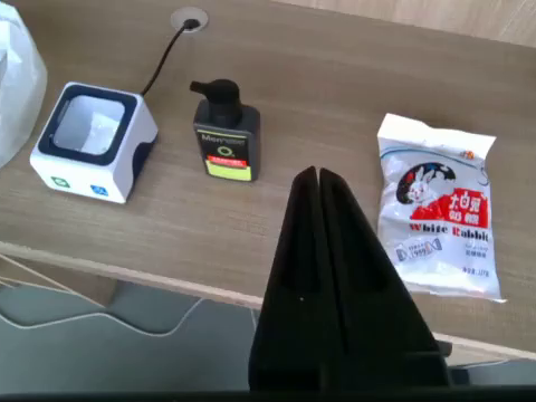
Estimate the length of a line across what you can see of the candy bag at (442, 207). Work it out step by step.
True span ≈ 13.0 cm
Endpoints: (381, 207), (492, 208)
Span in the image = √((492 - 381)² + (208 - 207)²) = 111 px
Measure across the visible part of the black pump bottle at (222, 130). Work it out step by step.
True span ≈ 6.4 cm
Endpoints: (196, 133), (259, 127)
Span in the image = √((259 - 196)² + (133 - 127)²) = 63 px
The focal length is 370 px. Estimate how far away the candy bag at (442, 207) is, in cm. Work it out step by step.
Depth = focal length × true span / span in the image = 370 × 13.0 / 111 = 43.3 cm
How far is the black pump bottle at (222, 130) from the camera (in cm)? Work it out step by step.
Depth = focal length × true span / span in the image = 370 × 6.4 / 63 = 37.6 cm
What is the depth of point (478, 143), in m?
0.47
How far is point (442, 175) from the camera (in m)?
0.43
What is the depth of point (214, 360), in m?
1.00
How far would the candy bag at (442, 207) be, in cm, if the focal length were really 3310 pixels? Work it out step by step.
Depth = focal length × true span / span in the image = 3310 × 13.0 / 111 = 387.7 cm
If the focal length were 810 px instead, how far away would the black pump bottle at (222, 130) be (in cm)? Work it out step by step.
Depth = focal length × true span / span in the image = 810 × 6.4 / 63 = 82.3 cm
